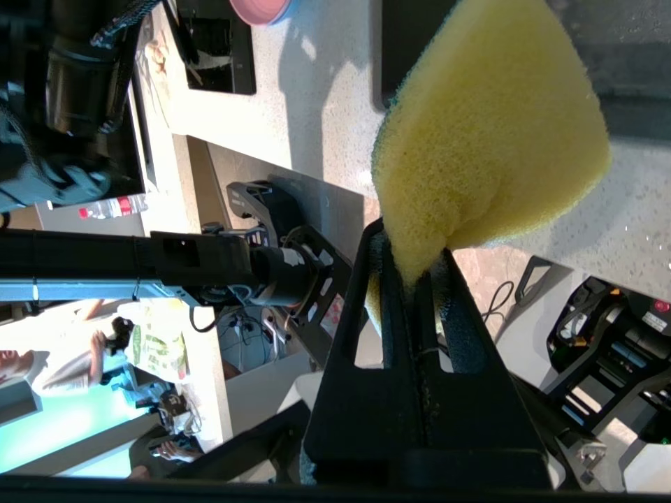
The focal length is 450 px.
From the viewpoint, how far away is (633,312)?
2.975ft

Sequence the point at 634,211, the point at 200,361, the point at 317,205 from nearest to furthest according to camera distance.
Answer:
the point at 634,211 → the point at 200,361 → the point at 317,205

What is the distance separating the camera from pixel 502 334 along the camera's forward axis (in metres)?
1.203

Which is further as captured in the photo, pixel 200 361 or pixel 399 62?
pixel 200 361

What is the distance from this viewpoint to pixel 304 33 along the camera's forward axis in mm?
570

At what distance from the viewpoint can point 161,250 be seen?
1.772ft

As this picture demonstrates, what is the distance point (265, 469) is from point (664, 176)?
0.340 meters

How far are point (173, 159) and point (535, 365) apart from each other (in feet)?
3.561

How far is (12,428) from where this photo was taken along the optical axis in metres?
4.583

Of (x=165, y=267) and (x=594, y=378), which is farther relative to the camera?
(x=594, y=378)

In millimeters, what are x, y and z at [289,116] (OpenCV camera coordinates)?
(-65, -193, 647)

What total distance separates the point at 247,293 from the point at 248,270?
0.113 feet

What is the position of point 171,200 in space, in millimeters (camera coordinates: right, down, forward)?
(-466, -146, 1304)

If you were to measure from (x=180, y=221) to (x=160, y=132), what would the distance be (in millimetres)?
247

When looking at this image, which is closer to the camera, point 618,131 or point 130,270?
point 618,131

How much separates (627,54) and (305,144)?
39.3cm

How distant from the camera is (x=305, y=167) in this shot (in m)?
0.641

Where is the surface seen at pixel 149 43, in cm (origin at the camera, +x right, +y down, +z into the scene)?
(-42.6, -47.8, 105.0)

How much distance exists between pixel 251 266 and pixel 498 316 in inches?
34.73

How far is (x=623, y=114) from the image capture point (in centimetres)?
37.3

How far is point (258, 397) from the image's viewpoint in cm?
218.0

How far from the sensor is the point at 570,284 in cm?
101.9

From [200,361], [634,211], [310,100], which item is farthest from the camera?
[200,361]
